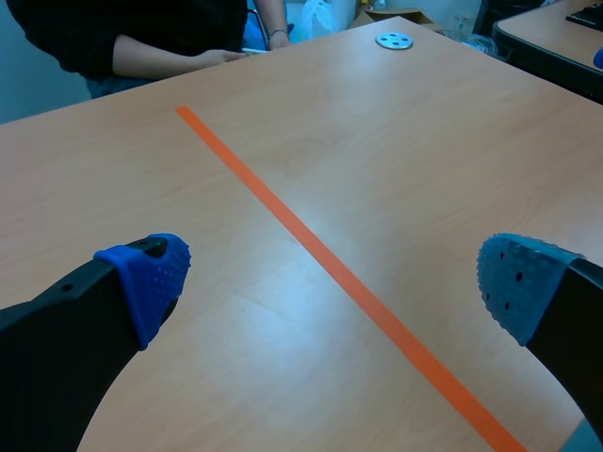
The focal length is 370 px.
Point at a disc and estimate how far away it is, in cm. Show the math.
Position in the image: (394, 40)
Endpoints: (375, 40), (413, 40)
Apparent size = 413 - 375 = 38 px
True size ~ 8.1 cm
Distance = focal length * true size / apparent size = 370 * 8.1 / 38 = 78.9 cm
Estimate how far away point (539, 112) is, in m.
0.603
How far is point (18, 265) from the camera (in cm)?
36.6
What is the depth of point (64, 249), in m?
0.380
